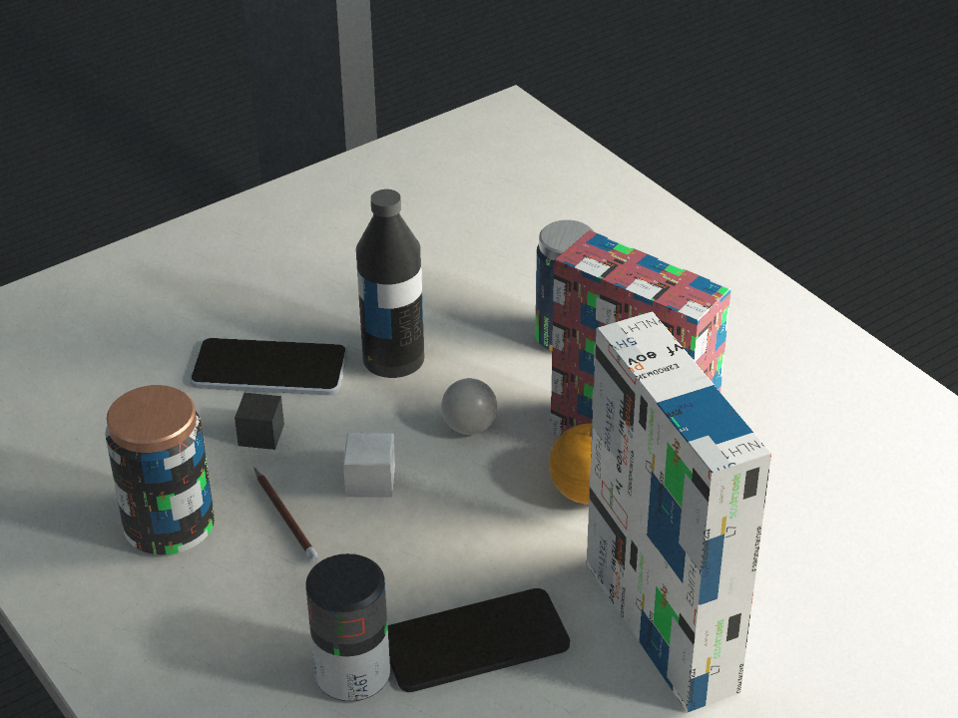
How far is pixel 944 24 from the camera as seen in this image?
4196mm

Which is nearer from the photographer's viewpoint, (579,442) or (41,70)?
(579,442)

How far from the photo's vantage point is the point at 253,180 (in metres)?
3.73

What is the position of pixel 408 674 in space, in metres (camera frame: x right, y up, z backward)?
(-0.061, -0.275, -1.579)

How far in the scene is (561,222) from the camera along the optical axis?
6.147 ft

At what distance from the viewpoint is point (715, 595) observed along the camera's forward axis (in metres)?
1.47

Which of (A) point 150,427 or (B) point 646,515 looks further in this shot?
(A) point 150,427

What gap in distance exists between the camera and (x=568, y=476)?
1711 millimetres

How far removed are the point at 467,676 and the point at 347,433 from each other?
29.8 centimetres

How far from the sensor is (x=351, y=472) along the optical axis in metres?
1.74

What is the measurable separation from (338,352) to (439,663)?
0.44 m

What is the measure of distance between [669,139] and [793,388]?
2020 millimetres

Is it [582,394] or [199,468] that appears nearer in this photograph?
[199,468]

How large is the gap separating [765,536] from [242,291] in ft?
2.15

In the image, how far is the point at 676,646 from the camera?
5.039 feet

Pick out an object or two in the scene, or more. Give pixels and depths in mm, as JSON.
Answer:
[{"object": "cube", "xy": [259, 421], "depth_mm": 1792}, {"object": "pen", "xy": [286, 517], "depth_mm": 1730}]

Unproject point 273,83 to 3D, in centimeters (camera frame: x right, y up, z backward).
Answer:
(-36.8, 49.5, -325.3)

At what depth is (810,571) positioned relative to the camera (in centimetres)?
168.0
